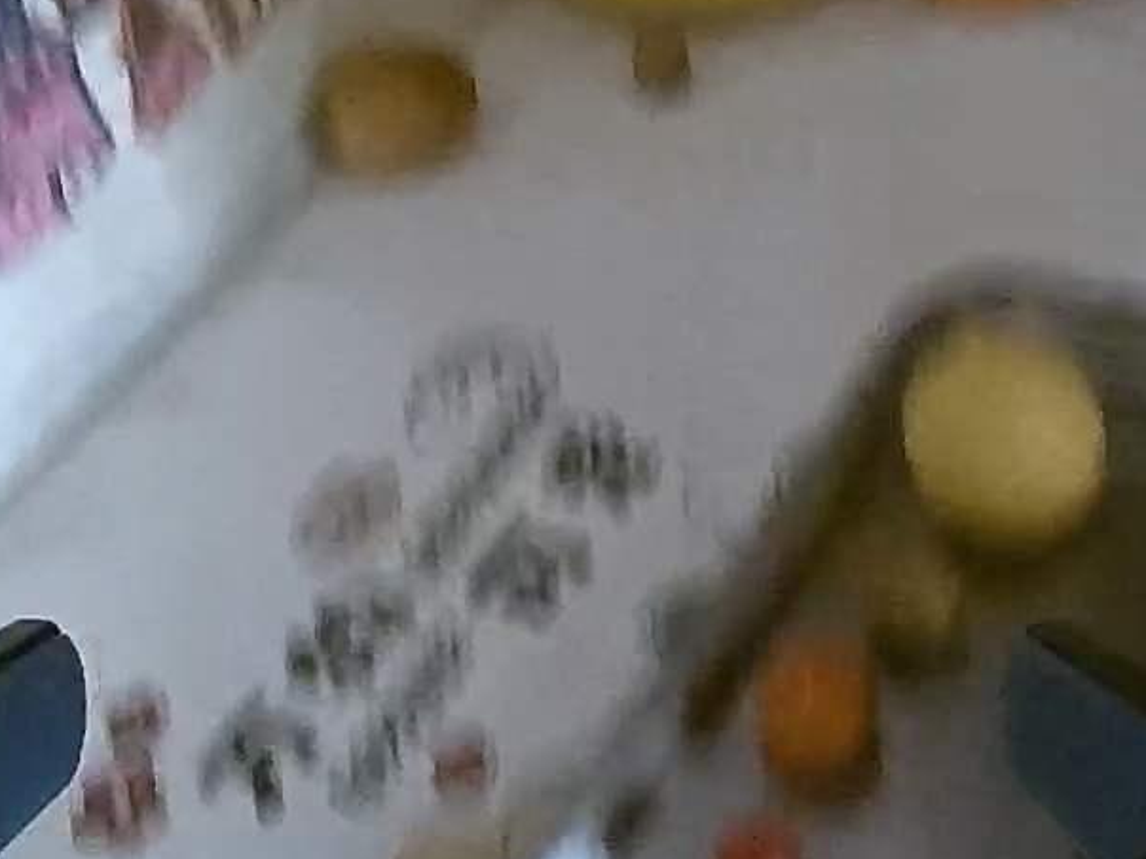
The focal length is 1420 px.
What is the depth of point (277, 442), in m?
0.502
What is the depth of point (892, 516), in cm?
41.5
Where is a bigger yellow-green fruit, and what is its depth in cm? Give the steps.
Position in the image: (1004, 427)
Edges: (1004, 327), (1004, 548)
Size in the image = 548 - 327 = 221 px
True size: about 6.3 cm
Distance = focal length * true size / size in the image = 1420 * 6.3 / 221 = 40.5 cm
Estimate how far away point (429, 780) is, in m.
0.379
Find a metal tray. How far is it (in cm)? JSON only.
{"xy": [953, 856], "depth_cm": 32.6}
